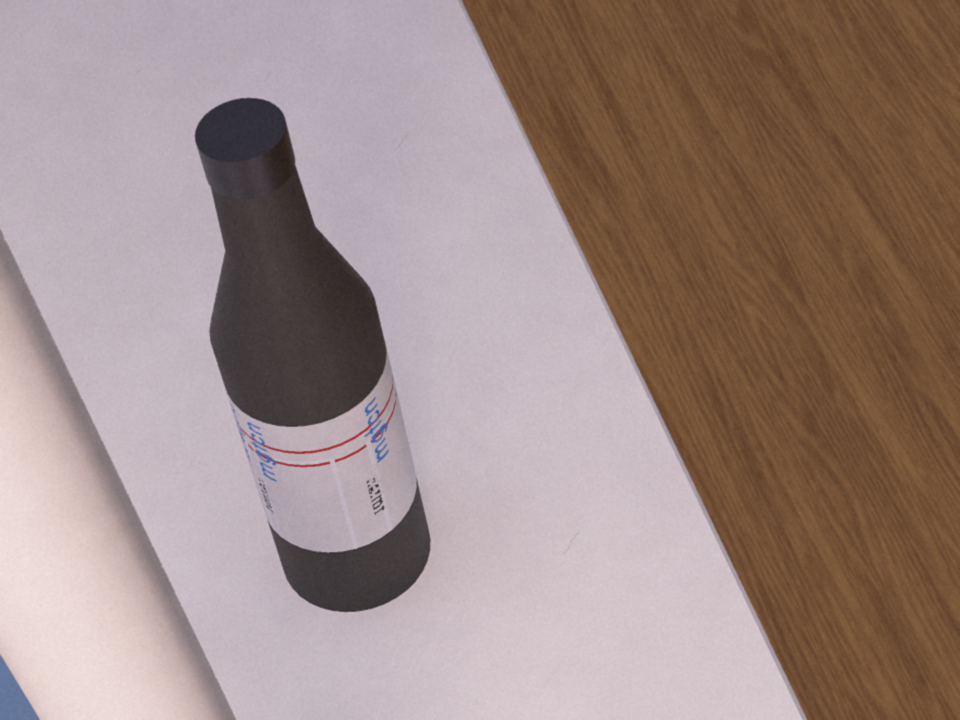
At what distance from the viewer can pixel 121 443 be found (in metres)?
0.974

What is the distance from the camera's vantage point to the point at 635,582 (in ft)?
2.940

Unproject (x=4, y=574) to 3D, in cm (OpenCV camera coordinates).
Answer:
(-10.4, 4.7, 50.8)

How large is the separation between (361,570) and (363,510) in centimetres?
3.5

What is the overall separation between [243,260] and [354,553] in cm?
14.9

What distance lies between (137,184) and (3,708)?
0.998 feet

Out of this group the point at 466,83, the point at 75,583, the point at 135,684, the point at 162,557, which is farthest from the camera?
the point at 466,83

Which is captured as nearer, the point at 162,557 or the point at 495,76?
the point at 162,557

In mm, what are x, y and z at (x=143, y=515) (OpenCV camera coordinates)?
(-137, 64, 948)

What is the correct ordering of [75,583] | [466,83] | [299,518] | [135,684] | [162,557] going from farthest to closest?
[466,83]
[162,557]
[299,518]
[135,684]
[75,583]

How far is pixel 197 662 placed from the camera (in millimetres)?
575

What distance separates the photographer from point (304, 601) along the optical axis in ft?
2.984

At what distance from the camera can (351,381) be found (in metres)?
0.810

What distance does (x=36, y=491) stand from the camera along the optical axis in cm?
49.3

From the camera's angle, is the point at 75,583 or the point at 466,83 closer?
the point at 75,583

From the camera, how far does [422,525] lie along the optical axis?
2.960 ft

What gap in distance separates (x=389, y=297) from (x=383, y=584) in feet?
0.531

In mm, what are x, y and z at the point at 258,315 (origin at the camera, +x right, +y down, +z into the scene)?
(-75, -15, 788)

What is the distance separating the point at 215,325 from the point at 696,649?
221mm

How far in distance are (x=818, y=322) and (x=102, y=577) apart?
1694mm

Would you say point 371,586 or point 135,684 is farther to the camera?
point 371,586

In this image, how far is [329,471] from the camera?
0.837 meters

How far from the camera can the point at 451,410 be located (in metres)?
0.964
